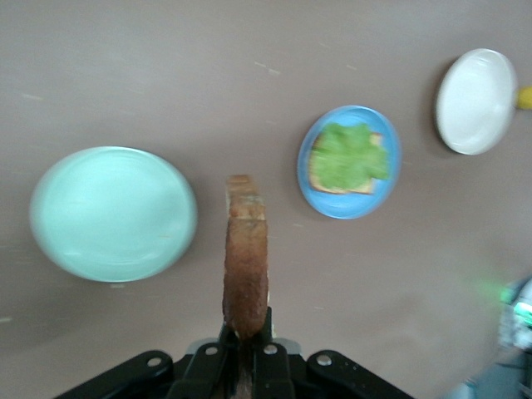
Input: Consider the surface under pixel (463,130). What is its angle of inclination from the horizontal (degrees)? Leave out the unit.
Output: 5
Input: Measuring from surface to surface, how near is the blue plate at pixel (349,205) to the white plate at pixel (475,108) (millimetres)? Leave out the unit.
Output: 82
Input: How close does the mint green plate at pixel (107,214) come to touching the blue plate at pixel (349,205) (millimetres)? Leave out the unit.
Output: 173
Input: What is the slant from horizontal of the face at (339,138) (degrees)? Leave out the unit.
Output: 12
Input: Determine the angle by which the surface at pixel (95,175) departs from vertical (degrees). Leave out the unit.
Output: 66
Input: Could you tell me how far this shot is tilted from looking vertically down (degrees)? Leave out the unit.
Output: 24
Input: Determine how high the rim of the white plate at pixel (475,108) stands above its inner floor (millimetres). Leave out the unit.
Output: 13
